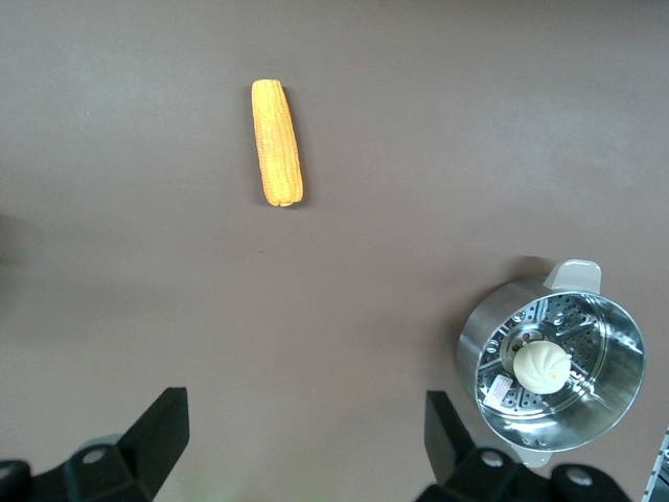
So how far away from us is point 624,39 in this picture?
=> 21.0 inches
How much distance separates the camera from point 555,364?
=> 22.9 inches
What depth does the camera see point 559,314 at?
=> 23.8 inches
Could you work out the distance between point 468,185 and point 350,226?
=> 6.9 inches
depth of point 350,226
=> 22.3 inches
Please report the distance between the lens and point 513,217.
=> 22.7 inches
